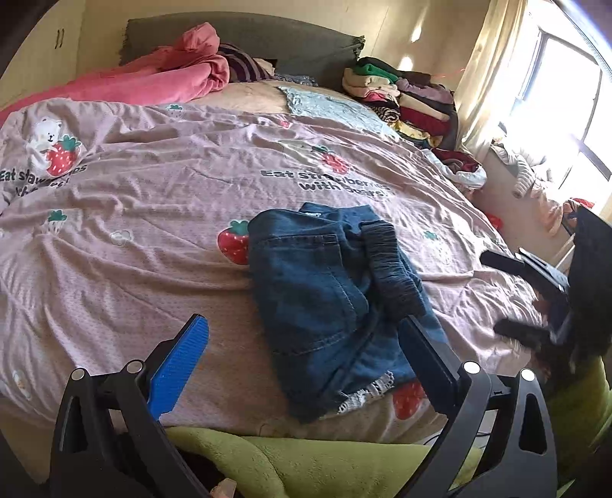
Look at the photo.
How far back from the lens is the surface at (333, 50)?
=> Roughly 1.47 m.
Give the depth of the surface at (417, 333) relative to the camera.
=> It's about 0.09 m away.
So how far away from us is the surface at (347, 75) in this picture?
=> 1.60 m.
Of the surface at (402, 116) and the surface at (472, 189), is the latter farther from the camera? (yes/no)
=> no
